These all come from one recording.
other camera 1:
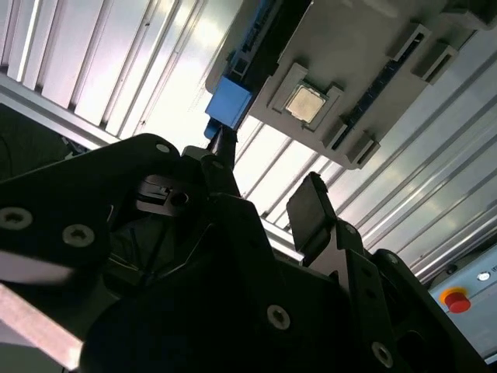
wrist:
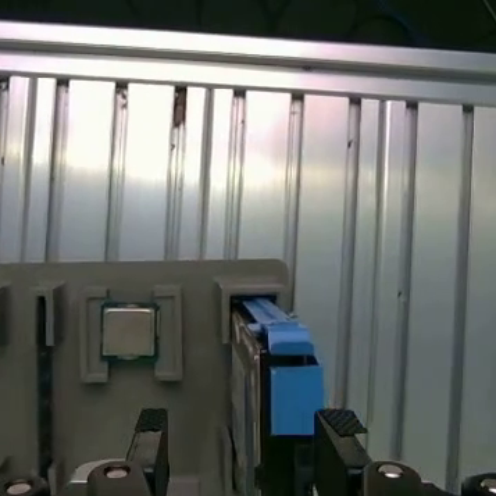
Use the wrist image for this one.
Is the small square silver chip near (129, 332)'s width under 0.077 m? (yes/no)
yes
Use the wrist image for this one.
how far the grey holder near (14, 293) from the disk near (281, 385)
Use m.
0.211 m
